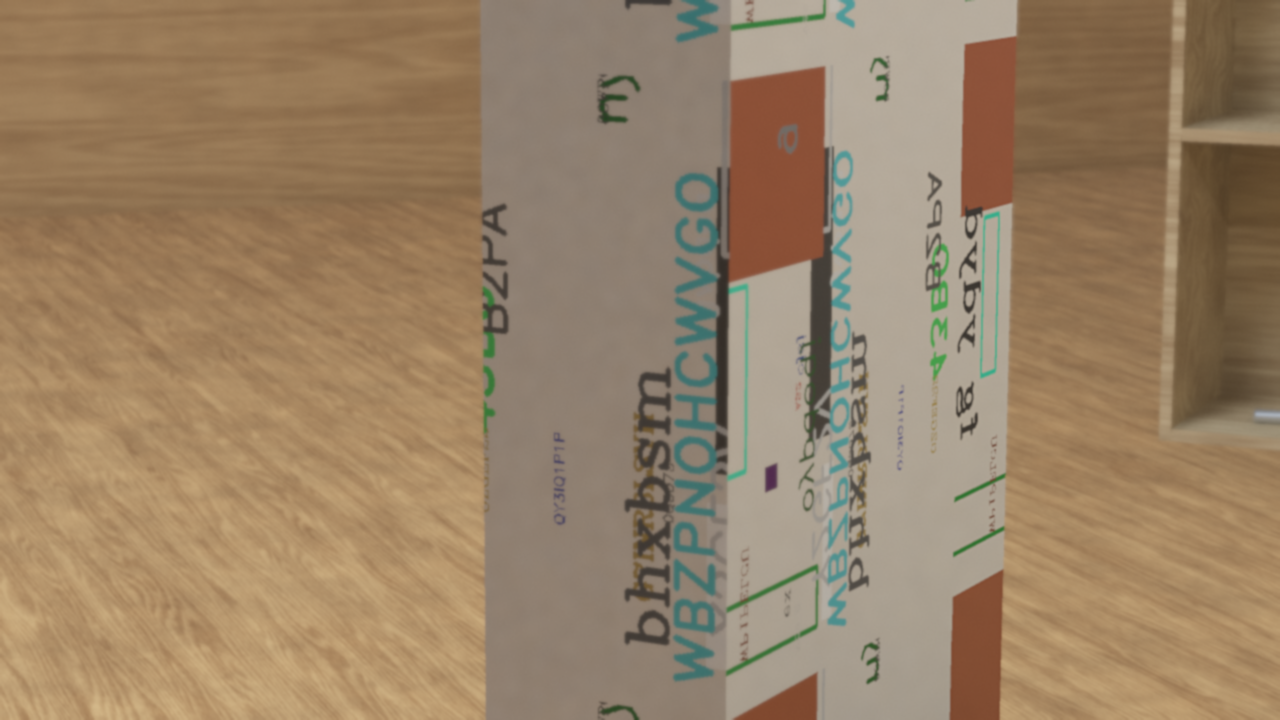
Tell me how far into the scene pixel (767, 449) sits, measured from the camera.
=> 0.412 meters.
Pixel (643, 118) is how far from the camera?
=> 0.400 meters.
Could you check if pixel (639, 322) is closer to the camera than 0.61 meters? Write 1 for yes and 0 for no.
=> 1
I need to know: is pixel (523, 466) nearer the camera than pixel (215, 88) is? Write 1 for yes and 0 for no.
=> 1
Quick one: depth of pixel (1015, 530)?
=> It's 2.071 meters away.
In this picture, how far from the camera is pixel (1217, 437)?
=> Close to 2.355 meters.
